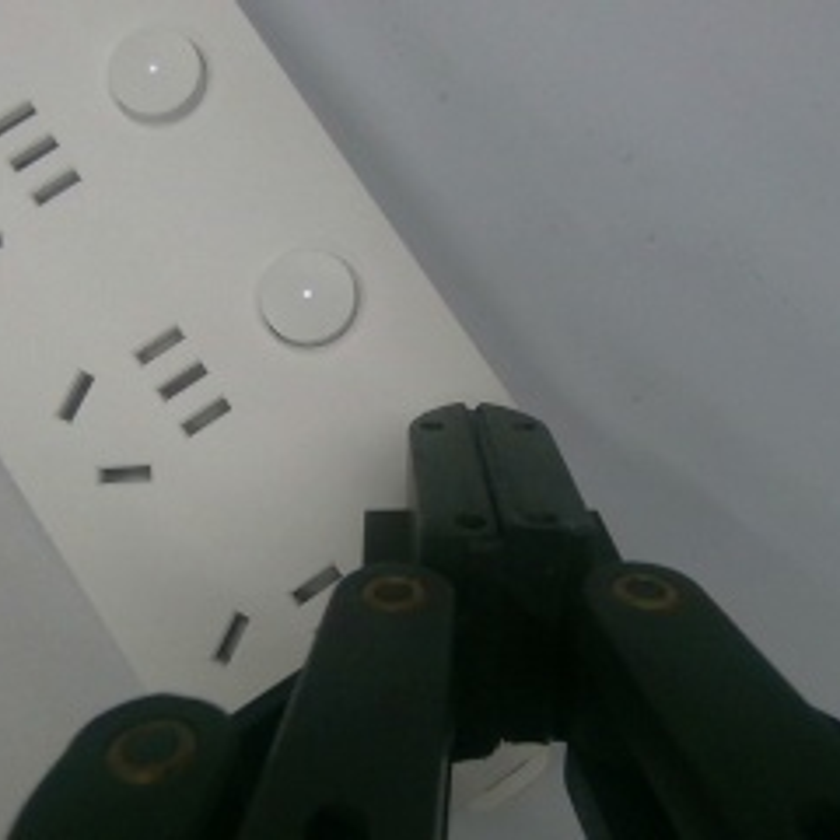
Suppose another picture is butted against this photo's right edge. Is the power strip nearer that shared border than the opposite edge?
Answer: no
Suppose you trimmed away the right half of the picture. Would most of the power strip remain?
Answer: yes
